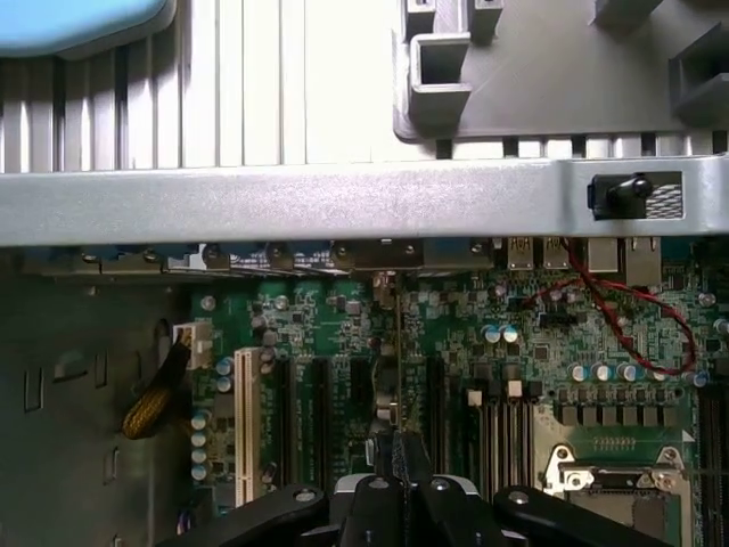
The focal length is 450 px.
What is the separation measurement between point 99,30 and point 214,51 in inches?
2.43

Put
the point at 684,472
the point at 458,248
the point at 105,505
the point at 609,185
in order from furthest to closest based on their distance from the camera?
the point at 684,472
the point at 105,505
the point at 458,248
the point at 609,185

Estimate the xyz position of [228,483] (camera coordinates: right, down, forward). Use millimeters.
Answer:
(-75, 114, 247)

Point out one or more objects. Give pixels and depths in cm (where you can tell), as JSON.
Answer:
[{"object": "gpu", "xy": [390, 377]}, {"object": "motherboard", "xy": [537, 343], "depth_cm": 24.2}]

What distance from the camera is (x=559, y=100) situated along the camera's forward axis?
258mm

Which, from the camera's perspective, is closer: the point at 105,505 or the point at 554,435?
the point at 105,505

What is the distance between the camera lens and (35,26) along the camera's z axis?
24.6 cm

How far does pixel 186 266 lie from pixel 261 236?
0.058m

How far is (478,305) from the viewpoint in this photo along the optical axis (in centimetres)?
24.5

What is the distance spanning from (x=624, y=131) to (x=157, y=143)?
0.277m

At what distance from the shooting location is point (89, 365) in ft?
0.589

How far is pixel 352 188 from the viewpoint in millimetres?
96

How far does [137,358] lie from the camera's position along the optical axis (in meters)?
0.214

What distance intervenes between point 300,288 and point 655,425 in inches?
7.93

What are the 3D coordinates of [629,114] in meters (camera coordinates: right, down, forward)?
(0.153, -0.095, 0.256)

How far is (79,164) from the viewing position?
10.67 inches

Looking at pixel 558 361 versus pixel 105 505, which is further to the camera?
pixel 558 361

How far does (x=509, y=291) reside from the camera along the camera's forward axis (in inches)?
9.57
